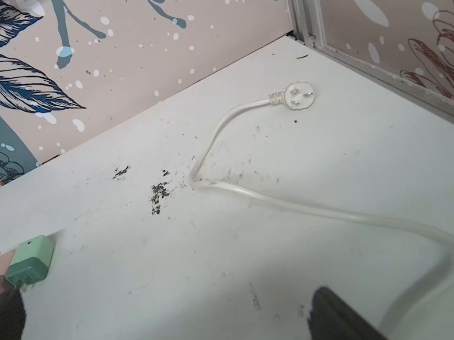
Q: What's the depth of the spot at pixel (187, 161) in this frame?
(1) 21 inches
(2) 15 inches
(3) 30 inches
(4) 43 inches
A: (2) 15 inches
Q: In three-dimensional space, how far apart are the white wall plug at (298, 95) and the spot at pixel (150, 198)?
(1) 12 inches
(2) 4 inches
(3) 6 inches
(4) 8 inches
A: (4) 8 inches
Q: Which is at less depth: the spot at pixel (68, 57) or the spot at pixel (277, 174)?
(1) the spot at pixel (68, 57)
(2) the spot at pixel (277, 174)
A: (2) the spot at pixel (277, 174)
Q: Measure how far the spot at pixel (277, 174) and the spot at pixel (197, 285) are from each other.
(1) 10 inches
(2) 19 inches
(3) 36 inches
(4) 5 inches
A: (4) 5 inches
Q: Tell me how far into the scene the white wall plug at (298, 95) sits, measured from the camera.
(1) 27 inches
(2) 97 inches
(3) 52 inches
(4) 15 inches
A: (4) 15 inches
